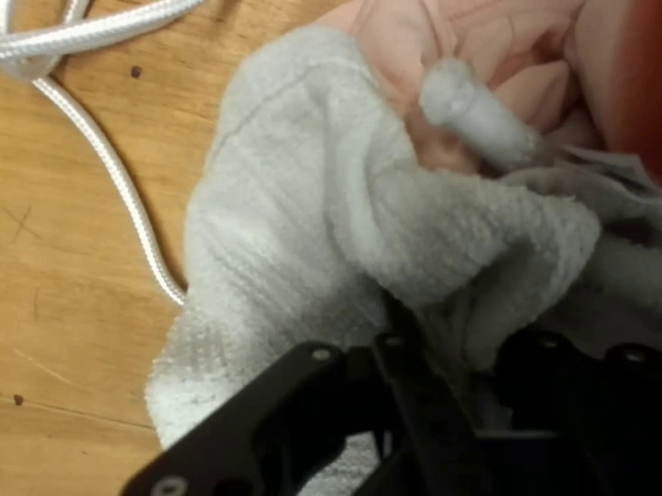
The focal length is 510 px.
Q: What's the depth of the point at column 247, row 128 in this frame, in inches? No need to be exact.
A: 6 in
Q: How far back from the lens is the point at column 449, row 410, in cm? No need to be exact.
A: 9 cm
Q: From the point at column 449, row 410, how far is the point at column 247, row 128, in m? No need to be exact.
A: 0.11 m
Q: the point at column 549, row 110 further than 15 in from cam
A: No
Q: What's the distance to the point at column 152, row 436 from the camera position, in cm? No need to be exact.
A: 25 cm
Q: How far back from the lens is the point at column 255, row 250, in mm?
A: 158 mm
